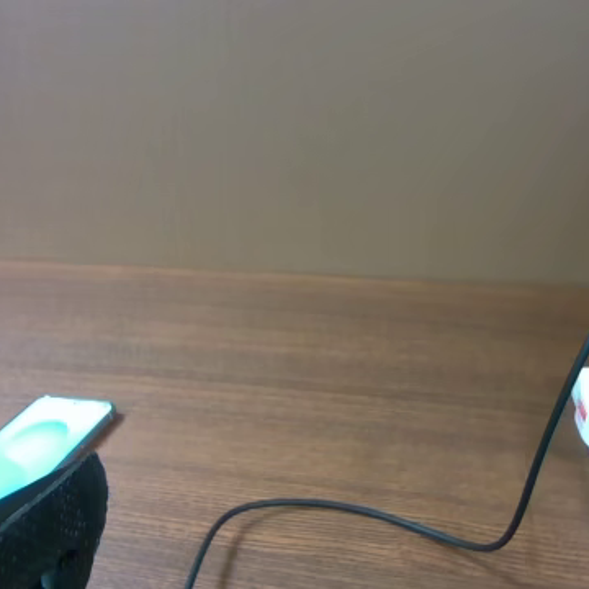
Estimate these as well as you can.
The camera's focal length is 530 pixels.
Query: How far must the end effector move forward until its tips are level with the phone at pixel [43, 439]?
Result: 221 mm
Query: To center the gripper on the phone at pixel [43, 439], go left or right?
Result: left
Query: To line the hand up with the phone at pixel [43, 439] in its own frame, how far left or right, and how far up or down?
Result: 226 mm to the left / 177 mm down
